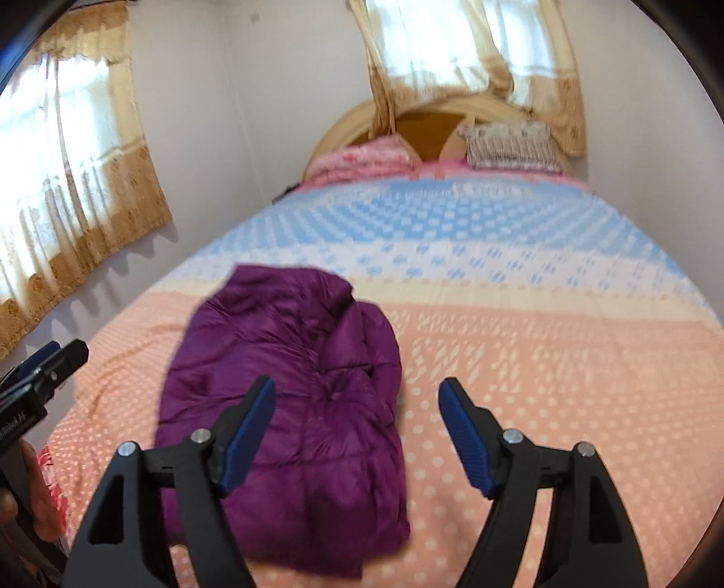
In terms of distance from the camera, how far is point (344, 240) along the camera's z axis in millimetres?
646

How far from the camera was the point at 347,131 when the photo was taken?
5.328 feet

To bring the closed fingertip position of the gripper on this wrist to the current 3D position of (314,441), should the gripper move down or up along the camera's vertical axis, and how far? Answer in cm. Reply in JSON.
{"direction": "down", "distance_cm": 5.2}

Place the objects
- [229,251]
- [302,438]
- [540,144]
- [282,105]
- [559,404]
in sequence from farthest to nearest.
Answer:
[282,105]
[540,144]
[229,251]
[559,404]
[302,438]

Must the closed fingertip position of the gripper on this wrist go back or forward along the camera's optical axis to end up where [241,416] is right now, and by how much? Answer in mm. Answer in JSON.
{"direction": "back", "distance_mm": 49}

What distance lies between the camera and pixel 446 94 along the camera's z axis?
122.4 cm

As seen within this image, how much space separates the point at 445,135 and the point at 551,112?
0.76 metres

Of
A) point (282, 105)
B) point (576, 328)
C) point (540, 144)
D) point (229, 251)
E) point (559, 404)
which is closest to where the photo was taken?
point (559, 404)

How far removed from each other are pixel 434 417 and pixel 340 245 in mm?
471

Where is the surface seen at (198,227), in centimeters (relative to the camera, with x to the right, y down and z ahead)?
(-108.7, -56.8, 167.8)

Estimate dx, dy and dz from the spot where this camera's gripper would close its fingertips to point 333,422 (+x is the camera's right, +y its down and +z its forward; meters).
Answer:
(-0.014, 0.042, 0.050)

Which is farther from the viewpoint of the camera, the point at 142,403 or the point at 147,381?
the point at 147,381

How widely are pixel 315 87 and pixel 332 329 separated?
6.674ft

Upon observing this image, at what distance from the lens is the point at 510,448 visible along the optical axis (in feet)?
0.21

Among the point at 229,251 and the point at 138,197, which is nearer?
the point at 229,251

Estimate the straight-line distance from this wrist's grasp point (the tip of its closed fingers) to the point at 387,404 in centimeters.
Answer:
7.6

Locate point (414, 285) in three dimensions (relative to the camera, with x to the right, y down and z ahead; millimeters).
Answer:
(99, -37, 437)

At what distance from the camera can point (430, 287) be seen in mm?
421

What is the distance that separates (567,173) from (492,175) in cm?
56.8

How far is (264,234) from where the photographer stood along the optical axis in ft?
2.79

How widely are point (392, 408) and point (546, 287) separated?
1.122 ft

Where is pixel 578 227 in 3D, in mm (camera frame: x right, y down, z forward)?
(573, -206, 512)

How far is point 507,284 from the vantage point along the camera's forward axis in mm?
389

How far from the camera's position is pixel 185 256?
1623 mm

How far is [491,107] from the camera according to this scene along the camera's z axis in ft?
3.90

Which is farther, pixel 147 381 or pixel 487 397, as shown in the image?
pixel 147 381

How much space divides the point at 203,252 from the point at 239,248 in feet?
0.64
